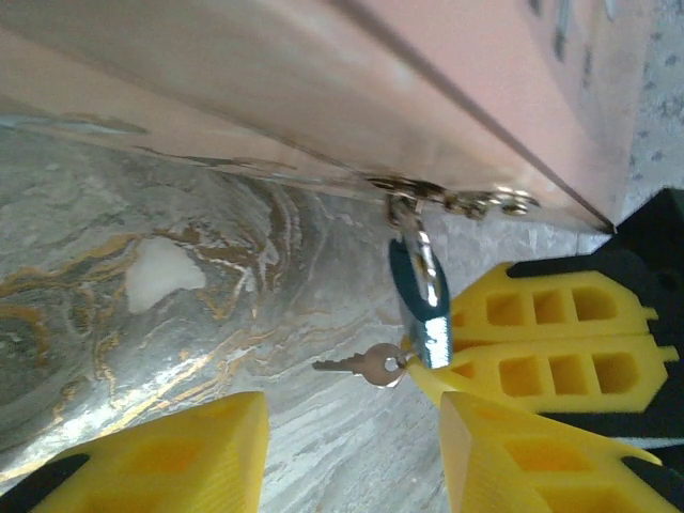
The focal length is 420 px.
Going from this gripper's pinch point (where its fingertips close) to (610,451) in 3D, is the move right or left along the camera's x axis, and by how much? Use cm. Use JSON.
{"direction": "right", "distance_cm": 3.9}

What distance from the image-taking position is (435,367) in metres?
0.11

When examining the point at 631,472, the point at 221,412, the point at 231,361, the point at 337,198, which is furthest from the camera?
the point at 337,198

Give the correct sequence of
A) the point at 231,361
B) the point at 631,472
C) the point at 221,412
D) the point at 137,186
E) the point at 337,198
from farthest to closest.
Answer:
the point at 337,198, the point at 231,361, the point at 137,186, the point at 221,412, the point at 631,472

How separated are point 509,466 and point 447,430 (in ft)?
0.09

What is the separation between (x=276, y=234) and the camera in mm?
137

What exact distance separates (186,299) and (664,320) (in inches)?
5.10

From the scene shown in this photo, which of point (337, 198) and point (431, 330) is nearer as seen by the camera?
point (431, 330)

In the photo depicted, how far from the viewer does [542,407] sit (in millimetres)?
107

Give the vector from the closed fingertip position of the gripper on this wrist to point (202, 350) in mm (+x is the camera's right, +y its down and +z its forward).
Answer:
(-43, -8, 27)

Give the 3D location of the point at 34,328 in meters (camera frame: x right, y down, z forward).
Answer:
(-0.065, 0.015, 0.086)

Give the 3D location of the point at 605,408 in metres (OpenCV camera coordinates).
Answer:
(0.065, 0.038, 0.104)

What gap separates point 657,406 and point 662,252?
0.05m

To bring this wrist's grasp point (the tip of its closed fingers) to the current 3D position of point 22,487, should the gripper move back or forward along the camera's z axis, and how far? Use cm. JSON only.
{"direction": "back", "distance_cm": 3.7}

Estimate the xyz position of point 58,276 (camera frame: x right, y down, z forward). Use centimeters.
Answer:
(-6.2, 0.4, 8.8)

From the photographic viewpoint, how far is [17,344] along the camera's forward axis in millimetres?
84

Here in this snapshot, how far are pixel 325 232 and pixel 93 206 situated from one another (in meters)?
0.08

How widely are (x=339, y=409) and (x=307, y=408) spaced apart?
0.02 m

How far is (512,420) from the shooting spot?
7.4cm

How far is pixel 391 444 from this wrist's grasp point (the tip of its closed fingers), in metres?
0.14

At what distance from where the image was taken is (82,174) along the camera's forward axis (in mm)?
90

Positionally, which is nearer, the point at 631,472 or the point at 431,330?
the point at 631,472

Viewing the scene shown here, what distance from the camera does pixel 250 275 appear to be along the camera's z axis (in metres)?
0.13

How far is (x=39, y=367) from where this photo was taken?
3.46 inches

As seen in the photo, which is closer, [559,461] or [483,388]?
[559,461]

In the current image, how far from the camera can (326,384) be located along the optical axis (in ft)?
0.55

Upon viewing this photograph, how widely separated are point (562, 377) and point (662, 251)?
57mm
